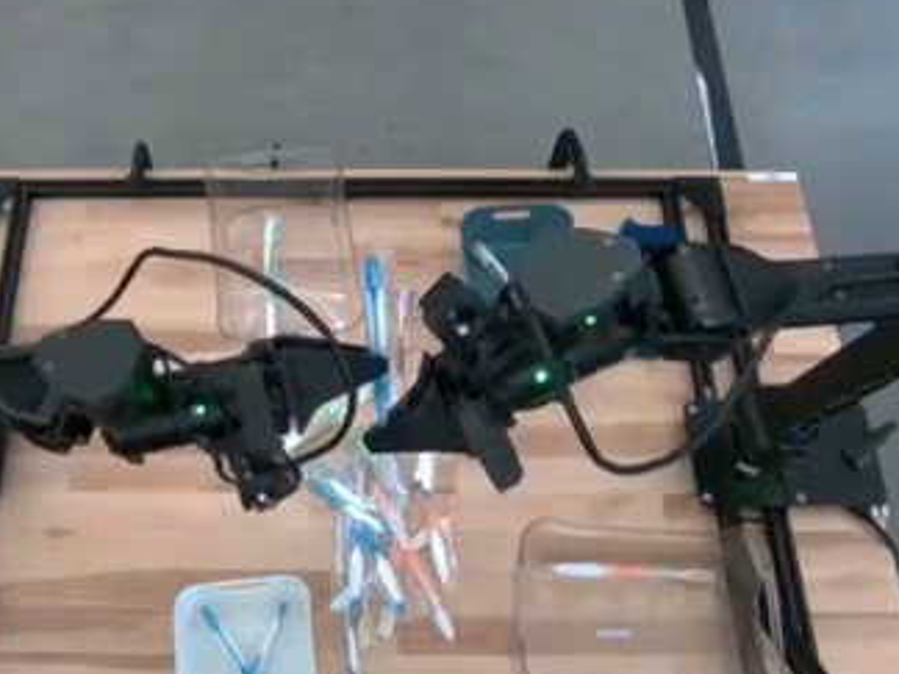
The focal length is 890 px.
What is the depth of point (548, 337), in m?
0.604
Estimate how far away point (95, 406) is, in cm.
57.0
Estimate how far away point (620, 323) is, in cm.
56.3
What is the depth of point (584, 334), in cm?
56.1
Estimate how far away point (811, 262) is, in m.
0.608
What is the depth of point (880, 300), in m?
0.600
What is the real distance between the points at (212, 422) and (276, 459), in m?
0.085
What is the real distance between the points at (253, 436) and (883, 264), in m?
0.450
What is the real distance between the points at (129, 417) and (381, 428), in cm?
18.0
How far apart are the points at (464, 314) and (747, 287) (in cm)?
19.1
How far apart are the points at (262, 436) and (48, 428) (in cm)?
16.8
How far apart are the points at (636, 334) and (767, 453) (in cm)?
39.6
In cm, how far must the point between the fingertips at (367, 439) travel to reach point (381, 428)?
1.8
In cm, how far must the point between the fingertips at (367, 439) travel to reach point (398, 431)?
3.0
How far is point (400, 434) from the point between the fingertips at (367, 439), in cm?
3.1
